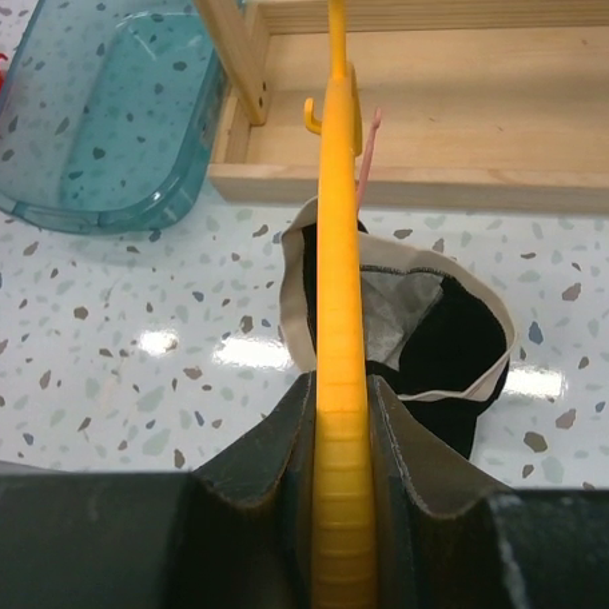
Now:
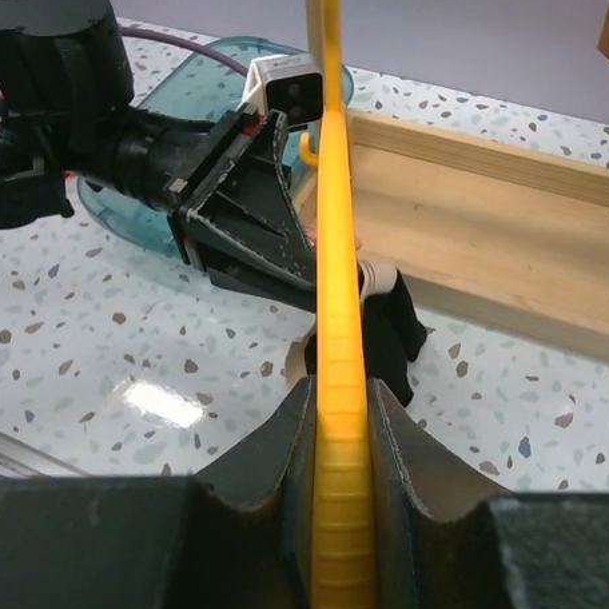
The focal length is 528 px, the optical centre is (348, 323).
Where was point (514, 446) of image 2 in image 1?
[524, 335]
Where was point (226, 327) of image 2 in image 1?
[192, 291]
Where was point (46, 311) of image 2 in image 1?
[5, 327]
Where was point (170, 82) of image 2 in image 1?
[38, 19]
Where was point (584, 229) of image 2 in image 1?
[553, 62]
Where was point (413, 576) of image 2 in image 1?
on the gripper
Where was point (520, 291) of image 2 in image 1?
[495, 160]
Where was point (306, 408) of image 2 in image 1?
on the gripper
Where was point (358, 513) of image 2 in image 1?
moved
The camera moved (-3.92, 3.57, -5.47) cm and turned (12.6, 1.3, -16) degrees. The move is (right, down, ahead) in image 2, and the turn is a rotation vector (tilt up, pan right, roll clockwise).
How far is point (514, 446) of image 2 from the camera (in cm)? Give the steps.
In image 1: (524, 335)
Lens distortion: small
Without the rotation = (524, 335) rotated by (-12.6, -1.3, 16) degrees = (491, 500)
Parallax in y = 500 − 446 = 54 px
Pixels from centre = 500 − 323 = 177 px
Depth = (focal length × move down − pixels from centre × move ahead) ÷ parallax = (528 × 3.57 − 177 × (-5.47)) ÷ 54 = (1884.96 − (-968.19)) ÷ 54 = 2853.15 ÷ 54 = 52.8 cm
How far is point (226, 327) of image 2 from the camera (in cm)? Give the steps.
In image 1: (192, 291)
Lens distortion: small
Without the rotation = (192, 291) rotated by (-12.6, -1.3, 16) degrees = (178, 362)
Parallax in x = 178 − 226 = -48 px
Pixels from centre = 178 − 348 = -170 px
Depth = (focal length × move right − pixels from centre × move ahead) ÷ parallax = (528 × (-3.92) − (-170) × (-5.47)) ÷ (-48) = (-2069.76 − 929.9) ÷ (-48) = -2999.66 ÷ (-48) = 62.5 cm
